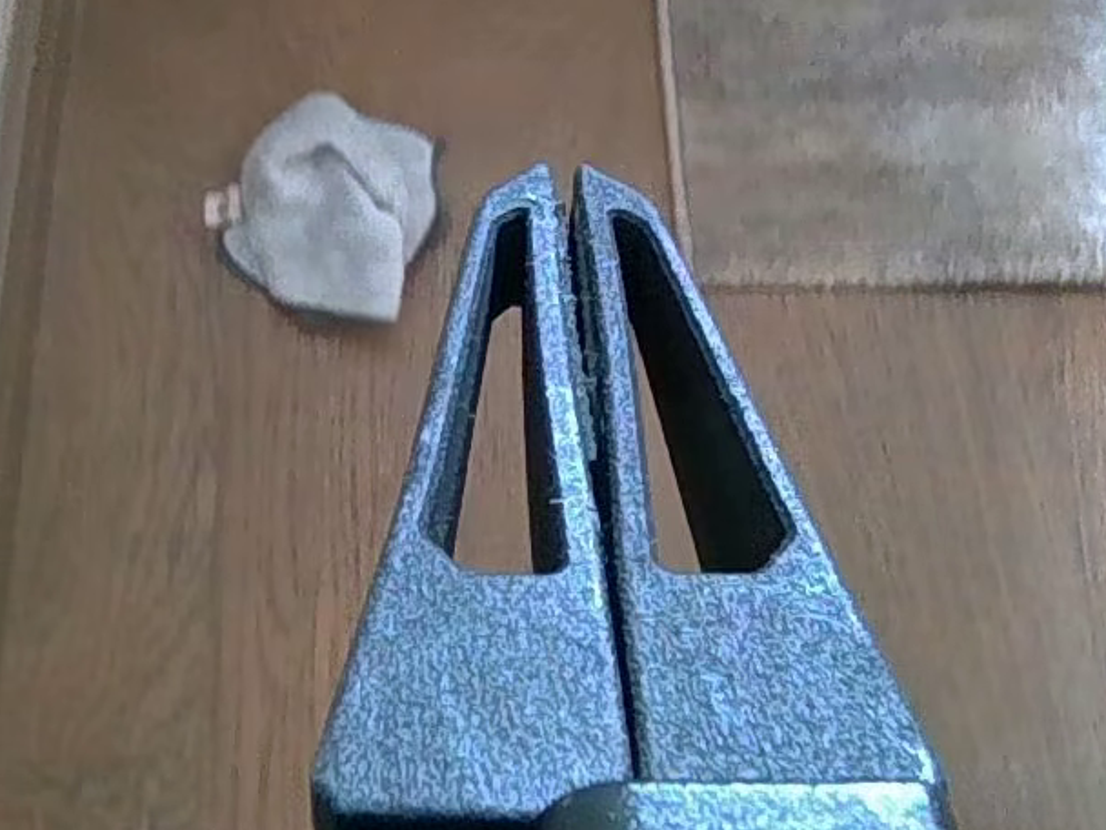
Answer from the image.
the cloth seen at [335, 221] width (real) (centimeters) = 11.6
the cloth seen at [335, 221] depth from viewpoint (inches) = 27.4
